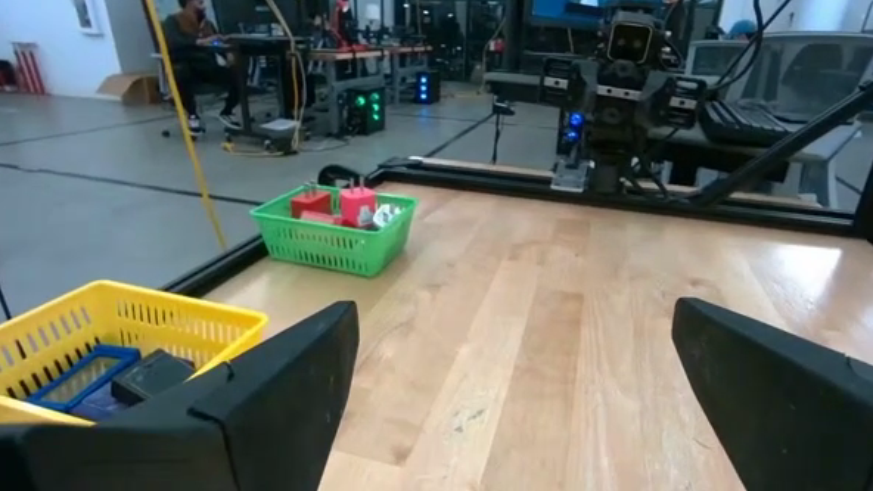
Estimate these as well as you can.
Question: How far should the hand move laterally to line up with the green basket at pixel (x=326, y=246)? Round it.
Answer: 6 inches left

Question: Tell me how much farther the gripper must advance to line up with the red plug block at pixel (x=359, y=198). Round it.
Answer: 16 inches

Question: Teleop check — nudging the hand 7.7 inches forward, would it still be short of the green basket at pixel (x=326, y=246)? (Y/N)
Answer: Y

Question: Tell me which way, left or right, the TCP should go for the yellow basket at pixel (x=109, y=313).
Answer: left

Question: left/right distance from the fingertips to the red plug block at pixel (x=359, y=198)
Round it.
Answer: 5 inches left

Question: Is the yellow basket at pixel (x=109, y=313) still farther away than 5 inches along the line the tool tip is pointing? (Y/N)
Answer: Y

